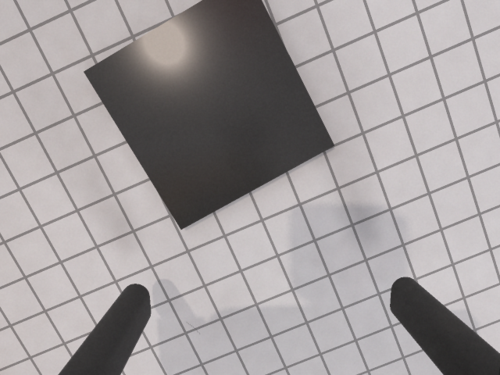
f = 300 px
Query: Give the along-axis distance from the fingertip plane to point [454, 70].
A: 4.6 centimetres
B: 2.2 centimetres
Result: B: 2.2 centimetres
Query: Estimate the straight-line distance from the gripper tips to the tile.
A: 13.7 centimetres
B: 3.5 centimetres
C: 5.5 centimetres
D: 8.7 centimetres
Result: D: 8.7 centimetres
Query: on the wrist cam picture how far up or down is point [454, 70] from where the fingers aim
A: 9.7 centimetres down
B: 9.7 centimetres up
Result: B: 9.7 centimetres up
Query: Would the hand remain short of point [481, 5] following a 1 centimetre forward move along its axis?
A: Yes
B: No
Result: A: Yes
